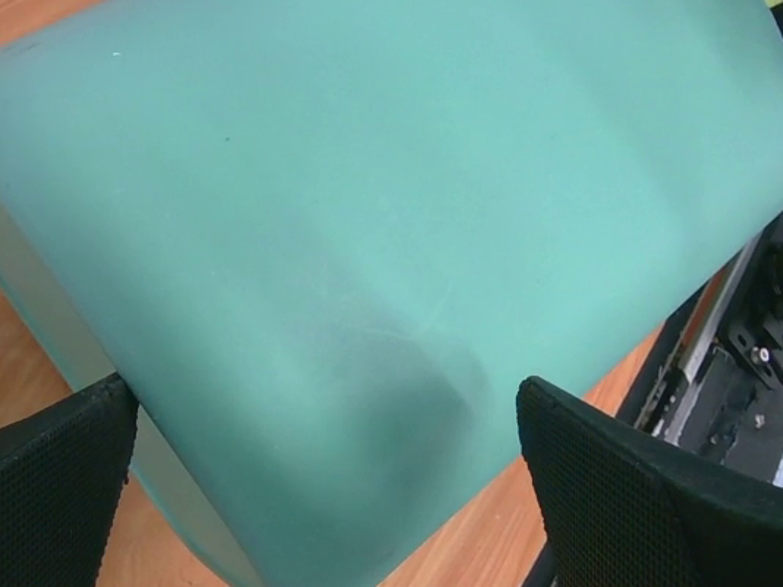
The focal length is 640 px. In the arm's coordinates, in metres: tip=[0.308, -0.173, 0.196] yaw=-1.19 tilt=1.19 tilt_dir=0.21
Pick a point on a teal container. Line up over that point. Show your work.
Teal container: at (357, 178)
Going straight down, the gripper lands at: (325, 384)
Gap right in the picture ~ 0.005 m
Gap up in the picture ~ 0.052 m
Picture right, in the arm's axes = (cos(yaw), sin(yaw)) = (cos(-1.19), sin(-1.19)) = (0.372, -0.928)
Picture up, in the arm's axes = (-sin(yaw), cos(yaw)) = (0.928, 0.372)
Move = gap right * picture right + gap up * picture up = 0.005 * (0.372, -0.928) + 0.052 * (0.928, 0.372) = (0.050, 0.015) m
New position = tip + move = (0.308, -0.173) + (0.050, 0.015) = (0.358, -0.158) m
Length of the move = sqrt(0.050**2 + 0.015**2) = 0.052 m
Lined up already (within 0.02 m)? 0.052 >= 0.02, so no
